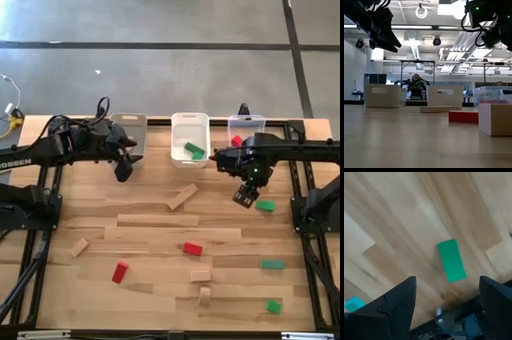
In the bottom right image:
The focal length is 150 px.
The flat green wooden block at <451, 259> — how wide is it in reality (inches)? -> 1.2 inches
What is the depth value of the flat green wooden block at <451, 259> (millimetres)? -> 256 millimetres
